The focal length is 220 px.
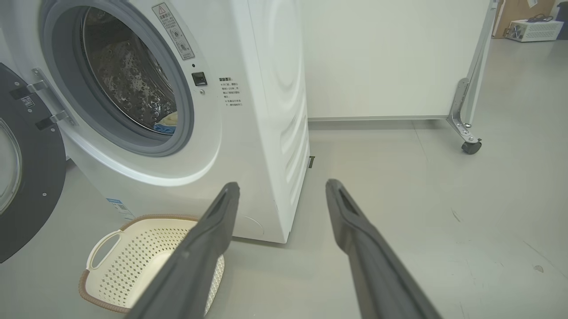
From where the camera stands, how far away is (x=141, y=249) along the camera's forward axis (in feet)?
1.977

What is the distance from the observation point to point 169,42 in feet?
1.102

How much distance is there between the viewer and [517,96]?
110.4 cm

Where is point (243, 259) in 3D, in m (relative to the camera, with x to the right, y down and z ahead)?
(-0.106, 0.274, 0.597)

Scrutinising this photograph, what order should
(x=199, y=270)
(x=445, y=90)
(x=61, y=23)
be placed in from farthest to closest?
(x=445, y=90), (x=61, y=23), (x=199, y=270)

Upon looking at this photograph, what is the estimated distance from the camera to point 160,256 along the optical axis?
63.0 centimetres

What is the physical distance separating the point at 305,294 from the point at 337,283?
7.9 cm

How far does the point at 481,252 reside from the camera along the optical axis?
1.706 ft

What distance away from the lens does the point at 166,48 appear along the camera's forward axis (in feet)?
1.123

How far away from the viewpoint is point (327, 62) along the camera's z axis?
87.8cm

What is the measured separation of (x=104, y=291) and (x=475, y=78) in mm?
1359

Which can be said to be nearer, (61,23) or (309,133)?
(61,23)

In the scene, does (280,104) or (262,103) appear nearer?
(262,103)

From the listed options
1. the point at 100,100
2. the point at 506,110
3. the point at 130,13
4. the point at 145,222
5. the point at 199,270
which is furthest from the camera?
the point at 506,110

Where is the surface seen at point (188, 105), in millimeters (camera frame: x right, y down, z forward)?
(-170, -96, 398)

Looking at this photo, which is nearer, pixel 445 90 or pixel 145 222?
pixel 145 222

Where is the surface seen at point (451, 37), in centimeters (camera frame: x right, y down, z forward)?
(59.4, -42.9, 75.8)

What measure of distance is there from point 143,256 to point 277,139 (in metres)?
0.511

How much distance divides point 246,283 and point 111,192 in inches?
18.86

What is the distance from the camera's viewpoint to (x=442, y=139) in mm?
902

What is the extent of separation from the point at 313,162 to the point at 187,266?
84.0 cm

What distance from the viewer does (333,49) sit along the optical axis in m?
0.847

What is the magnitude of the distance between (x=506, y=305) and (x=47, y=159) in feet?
3.347
